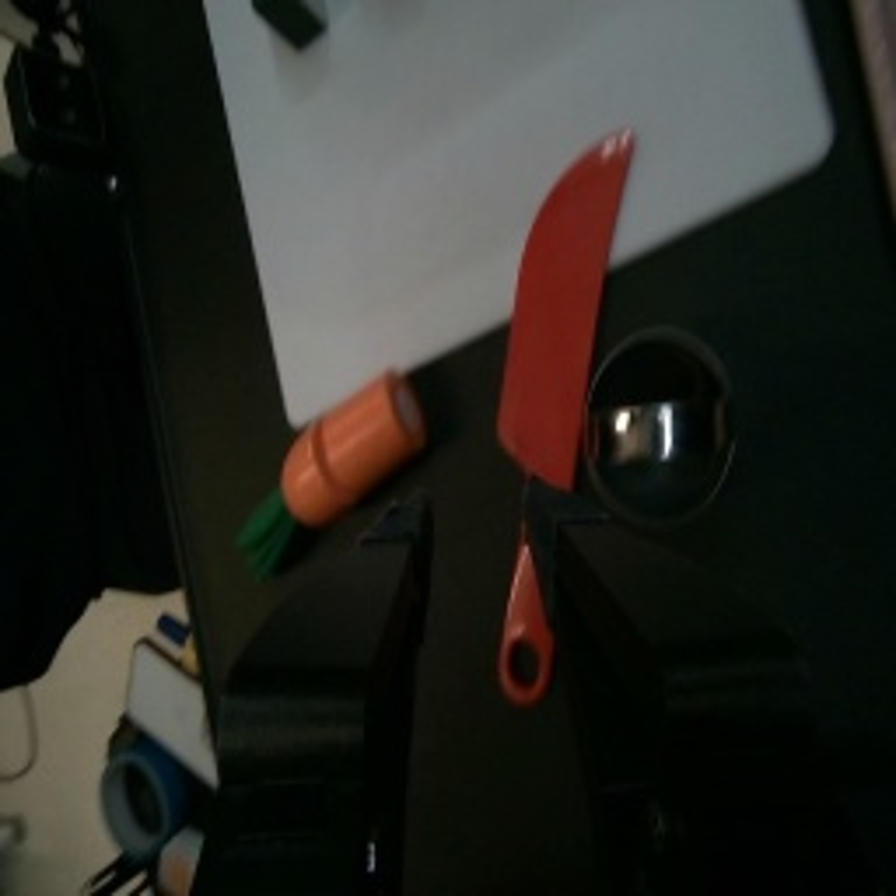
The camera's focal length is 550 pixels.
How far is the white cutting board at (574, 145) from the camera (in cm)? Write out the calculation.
Actual span ~ 27.7 cm
Edge pixels: (250, 212), (819, 96)
Span in pixels = sqrt((819 - 250)**2 + (212 - 96)**2) = 581 px
Depth = focal length * actual span / span in pixels = 550 * 27.7 / 581 = 26.2 cm
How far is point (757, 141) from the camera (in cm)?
21.1
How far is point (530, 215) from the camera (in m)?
0.249
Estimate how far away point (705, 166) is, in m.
0.219
